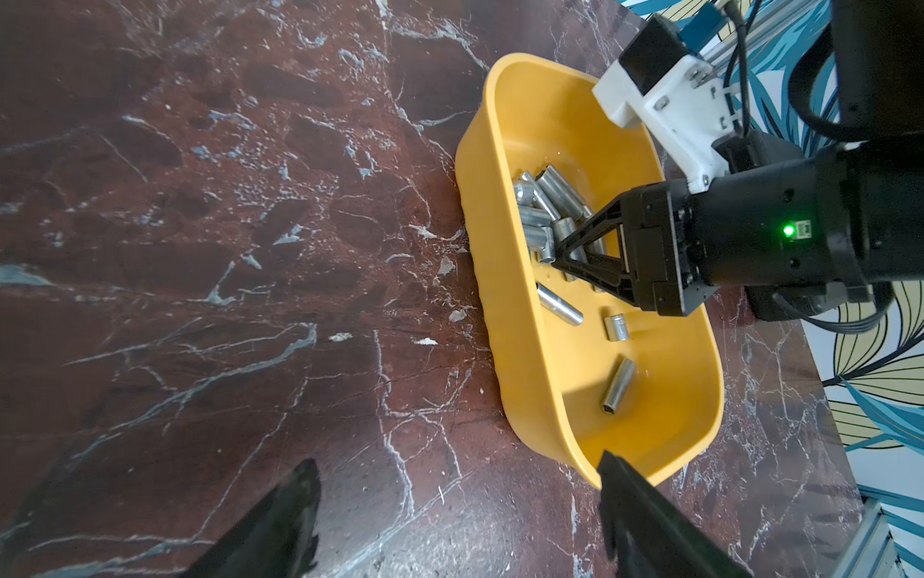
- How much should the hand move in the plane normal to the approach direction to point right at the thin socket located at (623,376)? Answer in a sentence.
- To line the gripper up with the thin socket located at (623,376) in its own frame, it should move 13.1 cm right and 8.9 cm down.
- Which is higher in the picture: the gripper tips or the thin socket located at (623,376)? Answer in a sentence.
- In the picture, the thin socket located at (623,376) appears higher than the gripper tips.
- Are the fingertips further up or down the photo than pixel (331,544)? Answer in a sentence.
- In the photo, the fingertips appear further up.
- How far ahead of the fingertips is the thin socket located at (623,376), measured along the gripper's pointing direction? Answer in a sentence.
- Only counting the approach direction, the thin socket located at (623,376) is forward of the fingertip plane by 13.9 cm.
